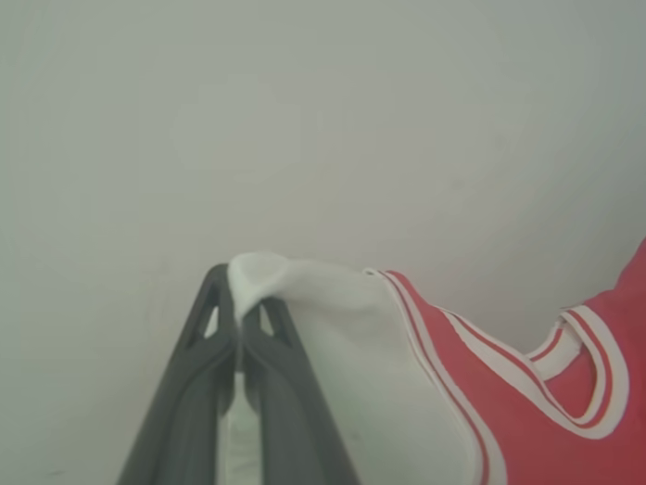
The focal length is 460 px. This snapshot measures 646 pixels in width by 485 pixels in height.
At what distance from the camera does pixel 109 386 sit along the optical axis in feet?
0.993

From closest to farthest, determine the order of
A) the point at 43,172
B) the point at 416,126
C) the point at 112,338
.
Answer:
1. the point at 43,172
2. the point at 112,338
3. the point at 416,126

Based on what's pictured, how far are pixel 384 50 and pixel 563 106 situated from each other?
0.529 ft

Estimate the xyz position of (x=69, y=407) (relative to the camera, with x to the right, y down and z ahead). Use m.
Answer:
(-0.179, 0.118, 0.296)

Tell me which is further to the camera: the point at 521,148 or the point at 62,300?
the point at 521,148

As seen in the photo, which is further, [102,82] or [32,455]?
[32,455]

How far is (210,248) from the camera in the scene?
0.999 feet

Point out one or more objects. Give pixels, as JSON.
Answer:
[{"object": "garment", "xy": [601, 445]}]

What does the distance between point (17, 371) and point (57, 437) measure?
0.060m

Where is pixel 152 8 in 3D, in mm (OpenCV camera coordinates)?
(-101, -139, 256)

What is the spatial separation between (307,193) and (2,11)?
21.4cm

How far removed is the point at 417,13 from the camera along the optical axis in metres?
0.316

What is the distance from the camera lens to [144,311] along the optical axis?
0.978ft

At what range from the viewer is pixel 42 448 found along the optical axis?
29.6 centimetres

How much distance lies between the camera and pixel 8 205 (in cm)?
25.1

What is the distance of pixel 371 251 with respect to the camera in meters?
0.350

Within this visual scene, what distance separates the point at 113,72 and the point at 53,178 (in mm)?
74

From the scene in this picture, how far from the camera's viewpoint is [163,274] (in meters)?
0.297
